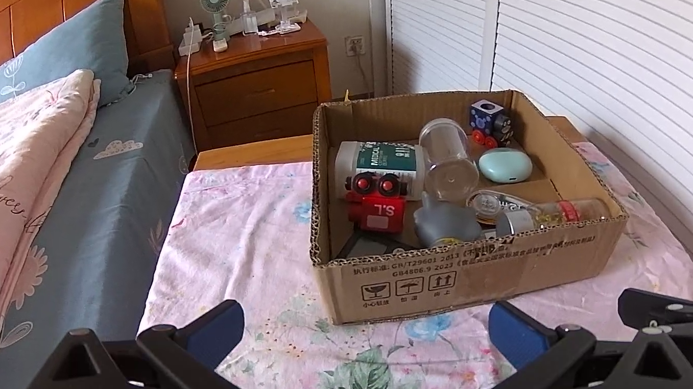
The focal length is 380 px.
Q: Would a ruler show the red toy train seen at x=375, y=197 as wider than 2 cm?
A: Yes.
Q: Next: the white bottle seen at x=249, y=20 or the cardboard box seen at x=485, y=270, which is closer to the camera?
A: The cardboard box.
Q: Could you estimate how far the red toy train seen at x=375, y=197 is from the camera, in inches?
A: Approx. 12.7 in.
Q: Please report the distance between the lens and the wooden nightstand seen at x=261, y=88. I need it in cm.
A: Approx. 111.4 cm.
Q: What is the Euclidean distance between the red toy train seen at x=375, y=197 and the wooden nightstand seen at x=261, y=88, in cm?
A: Approx. 93.7 cm.
